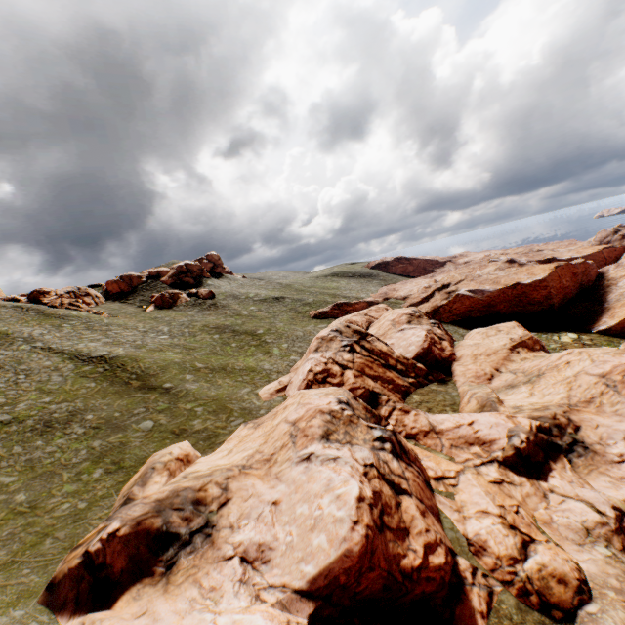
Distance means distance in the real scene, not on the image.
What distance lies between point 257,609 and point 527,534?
15912mm

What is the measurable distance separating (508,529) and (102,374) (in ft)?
128

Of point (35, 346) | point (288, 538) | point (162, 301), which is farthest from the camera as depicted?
point (162, 301)

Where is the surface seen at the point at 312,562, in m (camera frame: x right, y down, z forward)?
(0.02, 10.81, 13.49)

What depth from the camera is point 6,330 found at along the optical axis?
41438mm

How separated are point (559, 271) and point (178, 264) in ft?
268

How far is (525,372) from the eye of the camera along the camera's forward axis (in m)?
35.3

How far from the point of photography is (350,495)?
1471 centimetres

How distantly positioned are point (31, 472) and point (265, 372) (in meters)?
22.5

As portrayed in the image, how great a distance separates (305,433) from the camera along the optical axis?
20656mm

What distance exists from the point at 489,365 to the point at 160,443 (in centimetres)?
3647

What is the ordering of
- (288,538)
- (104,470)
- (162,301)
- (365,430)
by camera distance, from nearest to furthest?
(288,538), (365,430), (104,470), (162,301)

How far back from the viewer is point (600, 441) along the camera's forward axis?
24234 millimetres

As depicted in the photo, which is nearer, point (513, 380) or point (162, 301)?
point (513, 380)

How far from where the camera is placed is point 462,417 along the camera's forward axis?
28.4 meters

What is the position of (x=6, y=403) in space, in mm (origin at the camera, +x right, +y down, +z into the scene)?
(-28059, 8368, 28641)

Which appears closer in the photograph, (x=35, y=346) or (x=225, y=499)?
(x=225, y=499)

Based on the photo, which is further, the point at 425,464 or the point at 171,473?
the point at 425,464

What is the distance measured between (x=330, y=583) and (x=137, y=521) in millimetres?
10286

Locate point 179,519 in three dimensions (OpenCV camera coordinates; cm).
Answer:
(-737, 1142, 1728)

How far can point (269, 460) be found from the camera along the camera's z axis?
2073 cm

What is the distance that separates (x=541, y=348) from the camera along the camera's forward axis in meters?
41.9

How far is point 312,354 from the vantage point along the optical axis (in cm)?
3694
